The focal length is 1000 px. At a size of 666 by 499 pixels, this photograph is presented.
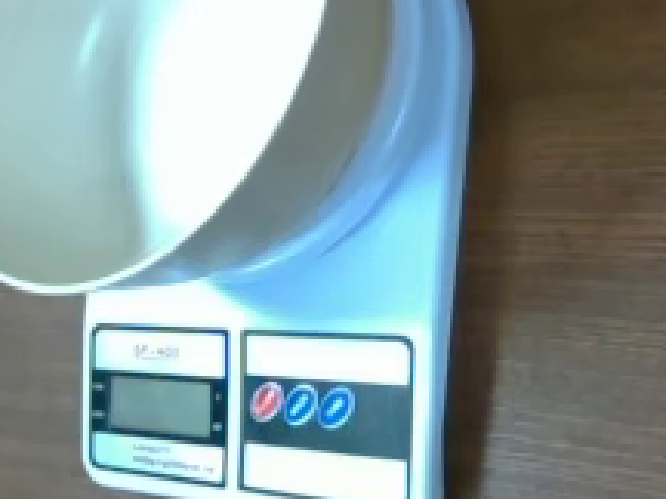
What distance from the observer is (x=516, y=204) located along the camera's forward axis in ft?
1.05

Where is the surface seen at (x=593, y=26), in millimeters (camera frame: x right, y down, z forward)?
(82, -69, 318)

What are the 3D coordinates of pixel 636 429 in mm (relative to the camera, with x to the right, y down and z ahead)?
(89, 53, 287)

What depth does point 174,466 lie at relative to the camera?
1.174 feet

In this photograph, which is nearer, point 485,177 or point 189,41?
point 485,177

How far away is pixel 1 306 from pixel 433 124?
236mm

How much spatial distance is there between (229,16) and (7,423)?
21.0 cm

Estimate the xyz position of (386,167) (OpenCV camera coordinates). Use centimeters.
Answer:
(1.7, -2.4, 31.0)

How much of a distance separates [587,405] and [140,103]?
0.19 metres

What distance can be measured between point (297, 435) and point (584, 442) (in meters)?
0.09

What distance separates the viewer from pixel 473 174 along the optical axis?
13.09 inches

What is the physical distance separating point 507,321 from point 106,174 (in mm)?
151

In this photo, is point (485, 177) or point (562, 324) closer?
point (562, 324)

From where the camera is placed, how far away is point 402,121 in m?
0.31

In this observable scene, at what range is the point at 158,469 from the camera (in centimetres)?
36.2

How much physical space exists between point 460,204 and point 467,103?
0.03 meters

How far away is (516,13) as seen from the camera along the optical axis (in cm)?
33.5

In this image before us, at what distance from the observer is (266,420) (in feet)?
1.10

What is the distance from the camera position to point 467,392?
1.047 ft

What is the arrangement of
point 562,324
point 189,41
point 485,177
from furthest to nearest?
point 189,41
point 485,177
point 562,324

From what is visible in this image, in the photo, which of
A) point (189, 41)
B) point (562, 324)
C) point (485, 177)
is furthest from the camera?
point (189, 41)

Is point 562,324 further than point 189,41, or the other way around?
point 189,41

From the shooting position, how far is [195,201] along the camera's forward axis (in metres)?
0.34
